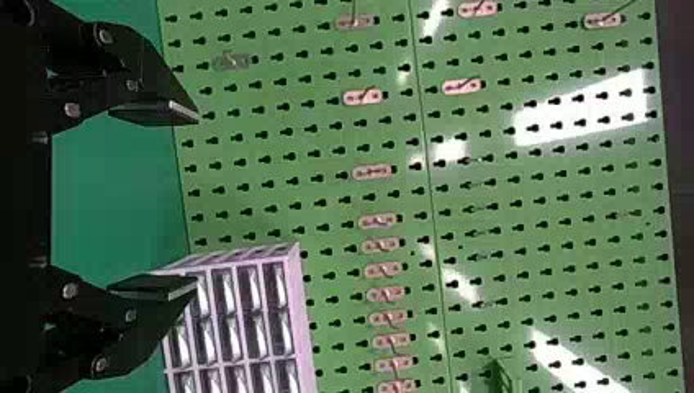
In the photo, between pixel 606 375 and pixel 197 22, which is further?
pixel 606 375

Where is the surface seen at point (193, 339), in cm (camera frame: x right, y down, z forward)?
(-24.6, 22.8, 56.7)

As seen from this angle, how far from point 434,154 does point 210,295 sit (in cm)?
48.9

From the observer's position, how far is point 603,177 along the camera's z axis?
2.373ft

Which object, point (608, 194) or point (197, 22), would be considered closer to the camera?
point (197, 22)

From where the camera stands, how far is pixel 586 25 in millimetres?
705

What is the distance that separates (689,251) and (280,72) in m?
0.988

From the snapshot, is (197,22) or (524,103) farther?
(524,103)

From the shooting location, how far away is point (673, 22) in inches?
30.00

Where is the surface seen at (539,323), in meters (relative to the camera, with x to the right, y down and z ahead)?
(0.403, 0.260, 0.733)

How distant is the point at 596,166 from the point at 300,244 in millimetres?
630

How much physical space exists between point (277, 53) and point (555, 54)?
0.561m

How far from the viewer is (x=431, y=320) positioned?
728mm

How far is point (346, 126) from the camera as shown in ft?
2.324

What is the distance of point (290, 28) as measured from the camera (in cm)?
69.9

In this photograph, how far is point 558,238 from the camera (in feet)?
2.385

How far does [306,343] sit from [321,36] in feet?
1.965

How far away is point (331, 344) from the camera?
28.55 inches

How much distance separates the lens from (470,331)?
731 millimetres

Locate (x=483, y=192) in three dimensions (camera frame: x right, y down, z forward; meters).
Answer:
(0.280, -0.013, 0.720)

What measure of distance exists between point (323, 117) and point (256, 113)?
0.134 metres
